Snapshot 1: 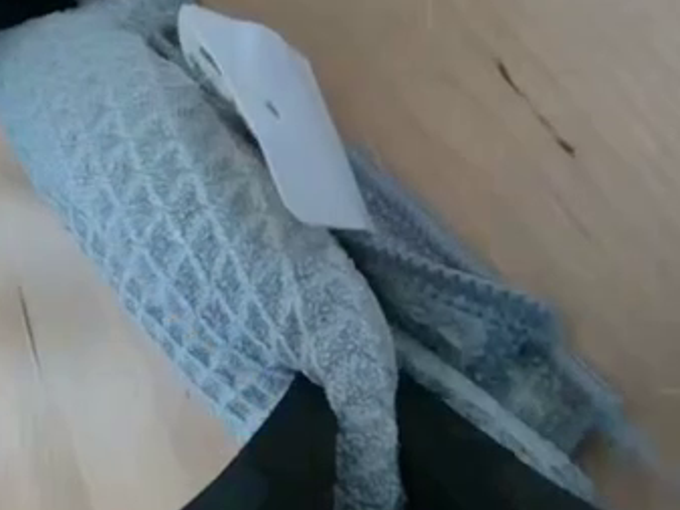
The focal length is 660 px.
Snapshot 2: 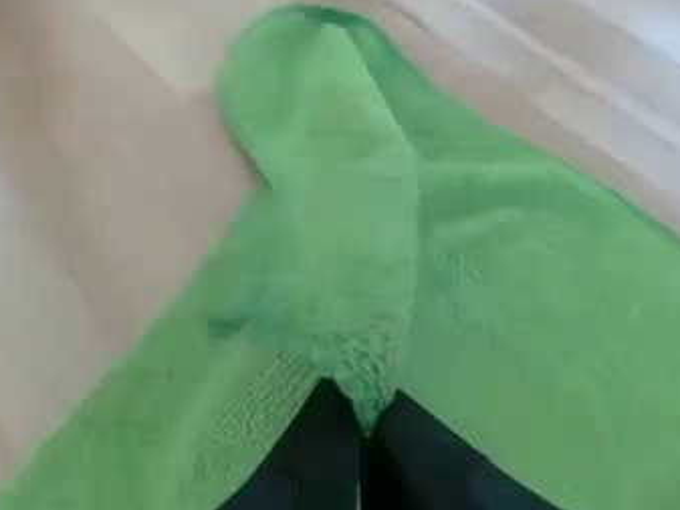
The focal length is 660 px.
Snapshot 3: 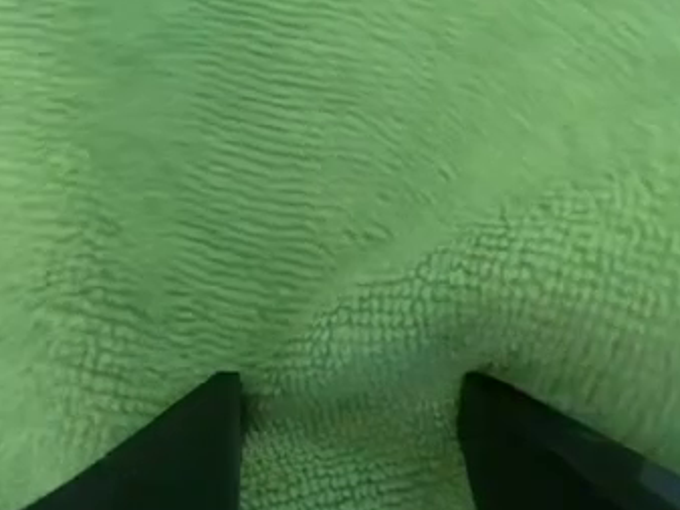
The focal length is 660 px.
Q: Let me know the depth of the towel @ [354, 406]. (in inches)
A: Around 4.1 in.
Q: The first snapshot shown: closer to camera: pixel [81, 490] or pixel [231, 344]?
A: Pixel [231, 344] is closer to the camera.
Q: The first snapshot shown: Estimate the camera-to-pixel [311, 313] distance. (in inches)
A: About 3.9 in from the camera.
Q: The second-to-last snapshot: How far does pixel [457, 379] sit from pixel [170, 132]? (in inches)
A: 6.9 in
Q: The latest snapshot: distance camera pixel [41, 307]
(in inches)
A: Roughly 4.2 in.
